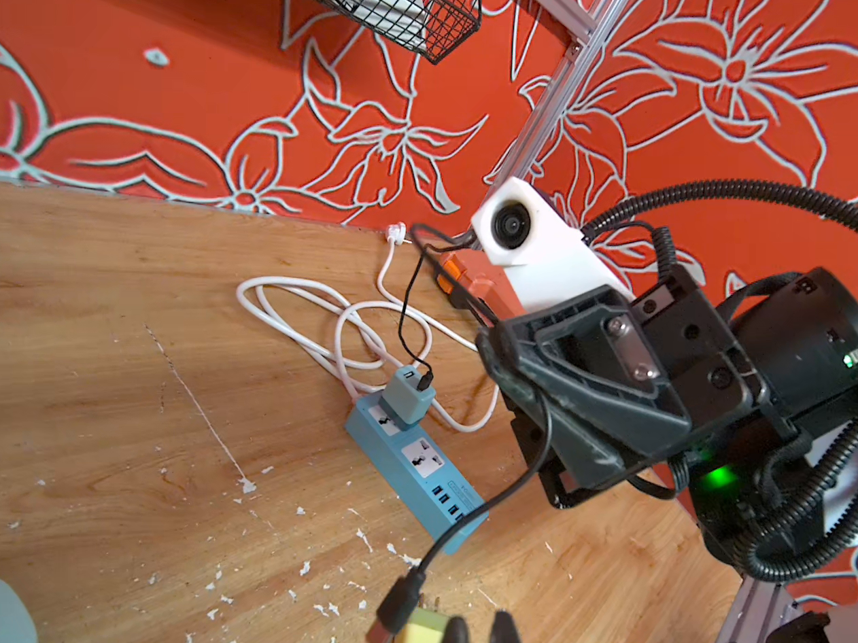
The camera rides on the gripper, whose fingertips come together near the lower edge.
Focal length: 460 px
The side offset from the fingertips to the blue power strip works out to 50 millimeters to the left.
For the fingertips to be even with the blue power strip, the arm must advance 273 millimeters.
